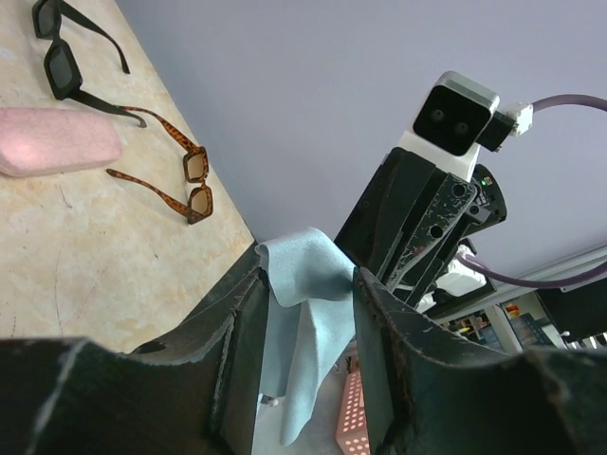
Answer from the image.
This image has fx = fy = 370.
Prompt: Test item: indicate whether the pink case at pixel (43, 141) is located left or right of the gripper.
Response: left

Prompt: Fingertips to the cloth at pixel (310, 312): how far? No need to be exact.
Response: 0.02 meters

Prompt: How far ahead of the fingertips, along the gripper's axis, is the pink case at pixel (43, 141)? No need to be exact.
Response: 0.20 meters

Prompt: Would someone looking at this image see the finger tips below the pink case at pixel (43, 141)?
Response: yes

